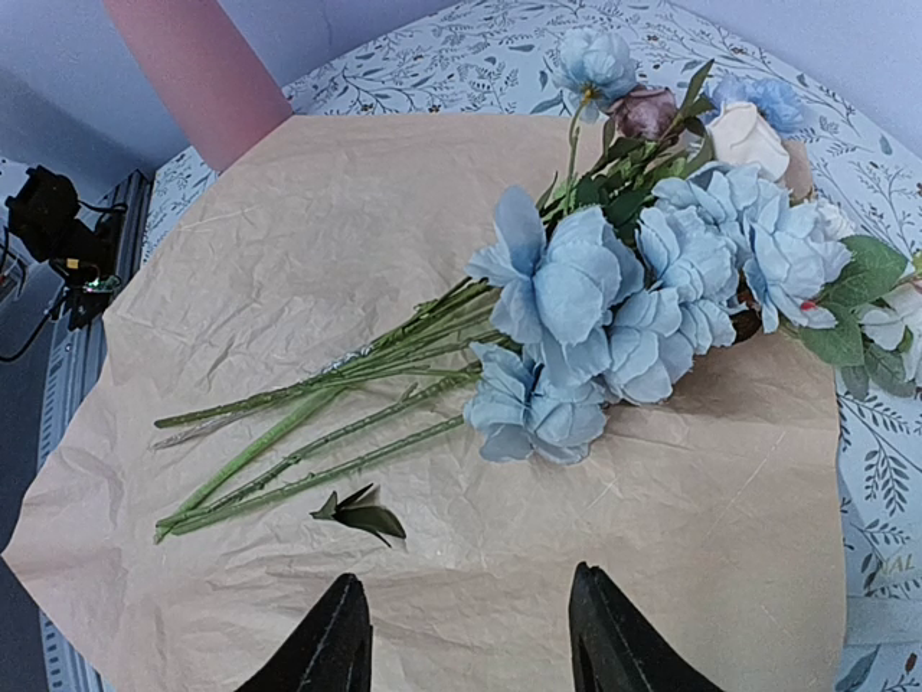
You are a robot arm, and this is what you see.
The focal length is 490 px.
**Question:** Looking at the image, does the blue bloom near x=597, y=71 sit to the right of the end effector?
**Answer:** yes

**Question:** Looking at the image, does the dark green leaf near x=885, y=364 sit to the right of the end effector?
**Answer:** yes

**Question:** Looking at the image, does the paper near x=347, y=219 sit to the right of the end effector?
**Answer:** no

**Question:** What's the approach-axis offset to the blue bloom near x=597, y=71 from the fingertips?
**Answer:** 24.1 cm

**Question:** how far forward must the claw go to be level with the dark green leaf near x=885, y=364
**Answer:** 10.4 cm

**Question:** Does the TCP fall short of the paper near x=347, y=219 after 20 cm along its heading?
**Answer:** yes

